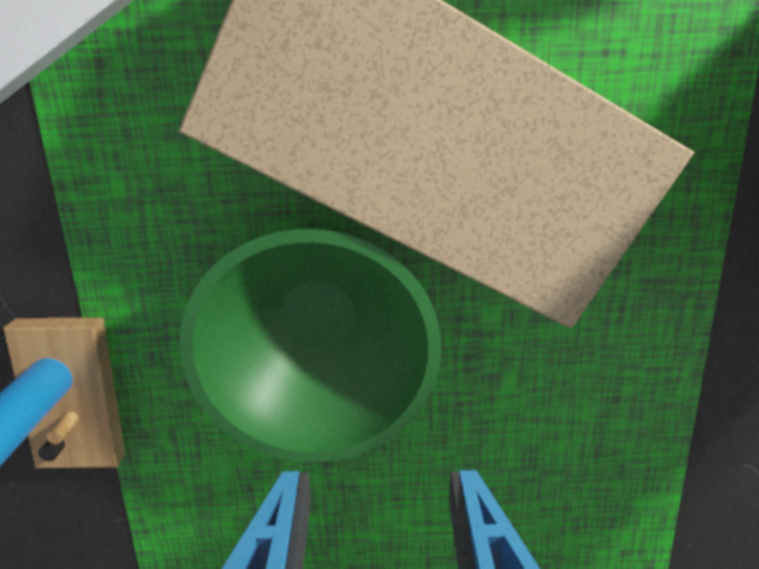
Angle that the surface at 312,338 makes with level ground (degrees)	0
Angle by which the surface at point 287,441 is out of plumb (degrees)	19
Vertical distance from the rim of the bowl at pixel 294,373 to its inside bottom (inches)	1.3
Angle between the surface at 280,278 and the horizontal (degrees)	43
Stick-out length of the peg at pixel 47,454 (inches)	0.3
